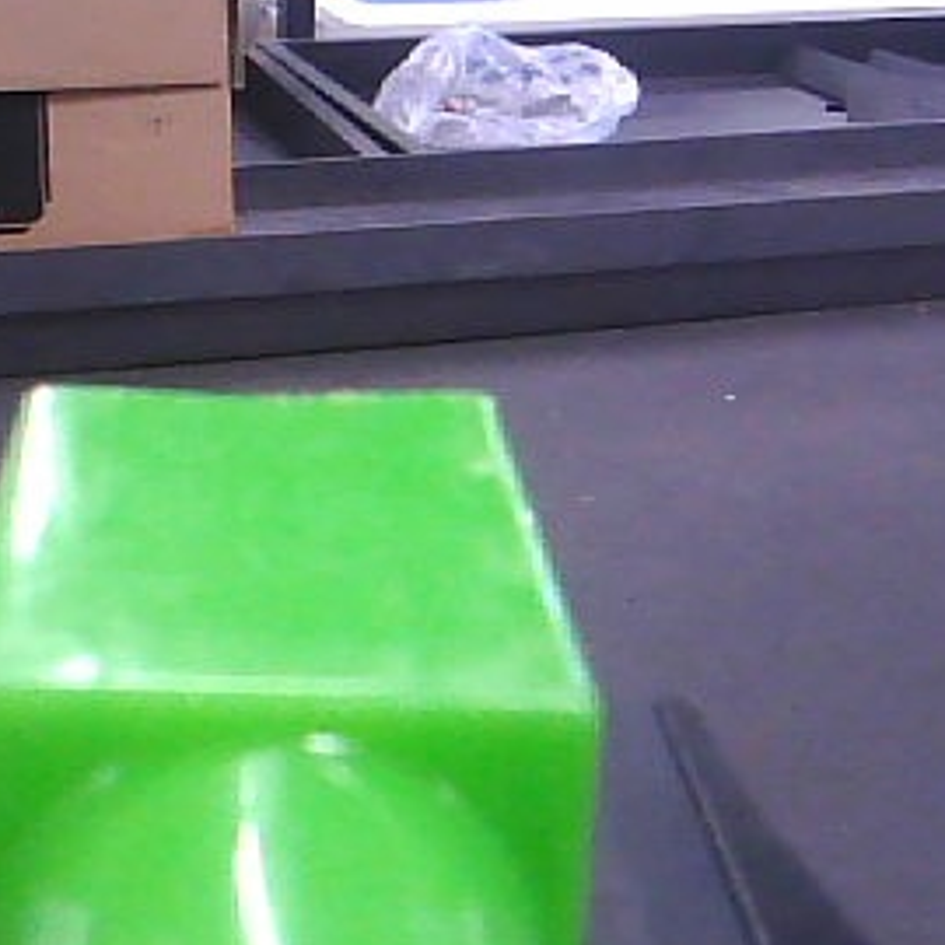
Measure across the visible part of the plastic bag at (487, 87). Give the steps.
True span ≈ 26.2 cm
Edge pixels: (383, 87), (638, 87)
Apparent span = 638 − 383 = 255 px
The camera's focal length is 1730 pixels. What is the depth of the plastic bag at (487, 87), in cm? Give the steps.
Depth = focal length × true span / apparent span = 1730 × 26.2 / 255 = 177.7 cm
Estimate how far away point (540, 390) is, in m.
0.956
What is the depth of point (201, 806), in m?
0.083
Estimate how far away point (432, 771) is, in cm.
8.6
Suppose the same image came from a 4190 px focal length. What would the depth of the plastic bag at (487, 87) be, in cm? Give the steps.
Depth = focal length × true span / apparent span = 4190 × 26.2 / 255 = 430.5 cm
